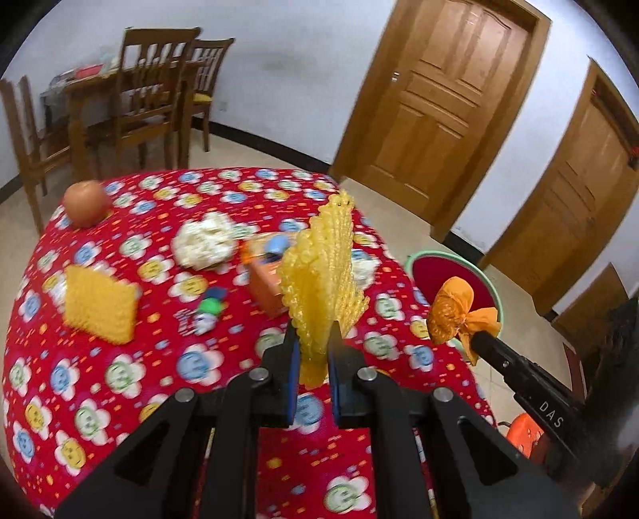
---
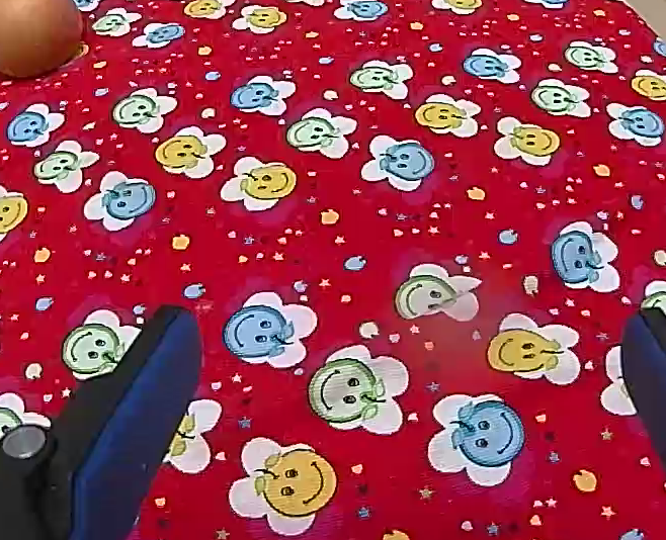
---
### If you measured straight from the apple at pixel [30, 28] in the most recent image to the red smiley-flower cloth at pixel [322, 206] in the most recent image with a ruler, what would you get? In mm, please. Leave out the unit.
240

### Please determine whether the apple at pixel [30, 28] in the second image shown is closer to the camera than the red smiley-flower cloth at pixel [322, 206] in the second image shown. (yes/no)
no

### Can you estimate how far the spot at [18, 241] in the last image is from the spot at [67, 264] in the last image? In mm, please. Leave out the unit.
35

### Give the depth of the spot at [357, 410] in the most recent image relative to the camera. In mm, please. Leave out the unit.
236

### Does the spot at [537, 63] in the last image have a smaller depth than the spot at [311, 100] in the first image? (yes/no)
yes

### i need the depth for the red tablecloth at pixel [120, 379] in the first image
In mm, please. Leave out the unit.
141

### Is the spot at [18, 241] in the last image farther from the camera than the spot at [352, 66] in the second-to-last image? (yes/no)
no

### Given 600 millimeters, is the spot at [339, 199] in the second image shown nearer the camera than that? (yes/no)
yes

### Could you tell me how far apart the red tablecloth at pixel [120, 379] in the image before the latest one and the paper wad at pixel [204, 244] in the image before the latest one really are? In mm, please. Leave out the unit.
157

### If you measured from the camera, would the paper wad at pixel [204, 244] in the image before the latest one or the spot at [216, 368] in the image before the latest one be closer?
spot at [216, 368] in the image before the latest one

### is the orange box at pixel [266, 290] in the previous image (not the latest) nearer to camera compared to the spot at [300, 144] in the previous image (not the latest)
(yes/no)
yes

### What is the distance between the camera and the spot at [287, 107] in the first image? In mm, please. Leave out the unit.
1557

